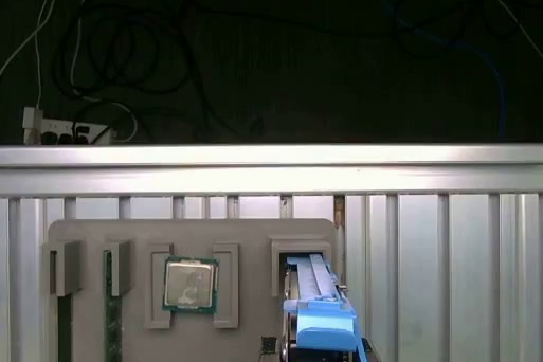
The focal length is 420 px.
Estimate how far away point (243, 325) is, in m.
0.30
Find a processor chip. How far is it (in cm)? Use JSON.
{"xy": [188, 276], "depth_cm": 29.0}
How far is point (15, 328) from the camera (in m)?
0.30
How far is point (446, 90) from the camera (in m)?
1.16
